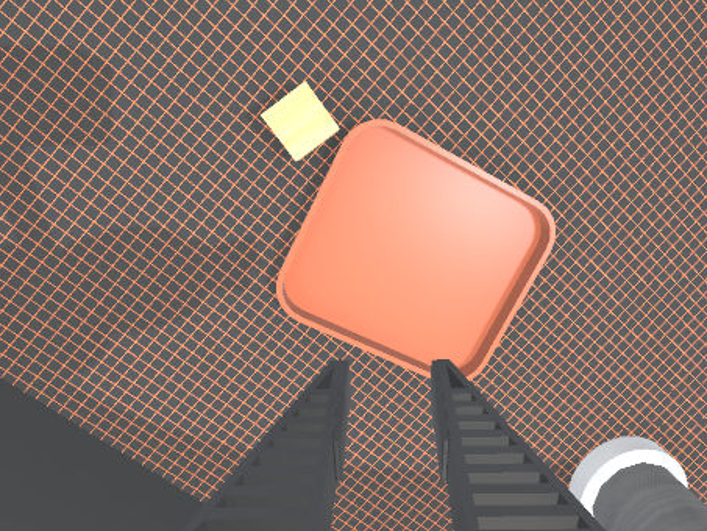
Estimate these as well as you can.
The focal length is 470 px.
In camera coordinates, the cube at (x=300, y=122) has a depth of 261 mm.
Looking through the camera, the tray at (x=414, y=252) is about 310 mm away.
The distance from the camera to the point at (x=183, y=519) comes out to 675 mm.
